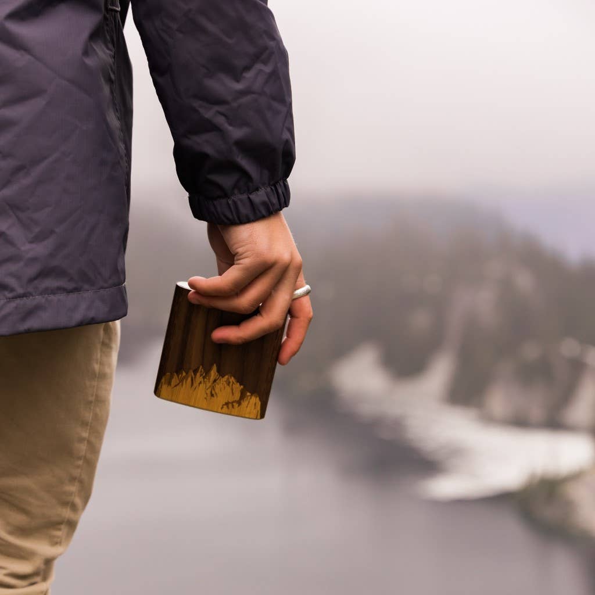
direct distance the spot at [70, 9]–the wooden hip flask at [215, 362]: 341 mm
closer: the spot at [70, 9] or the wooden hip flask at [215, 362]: the spot at [70, 9]
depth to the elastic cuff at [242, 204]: 1099 mm
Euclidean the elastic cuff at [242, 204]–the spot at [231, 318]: 131 mm
